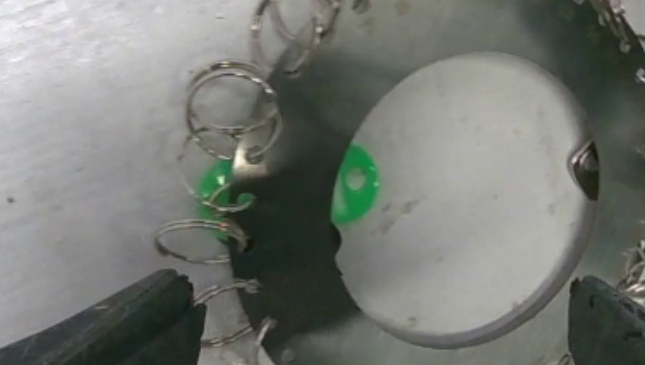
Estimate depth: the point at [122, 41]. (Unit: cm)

Approximately 18.3 cm

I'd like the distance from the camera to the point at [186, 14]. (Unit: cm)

Approximately 18.7 cm

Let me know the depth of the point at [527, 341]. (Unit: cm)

Approximately 22.7 cm

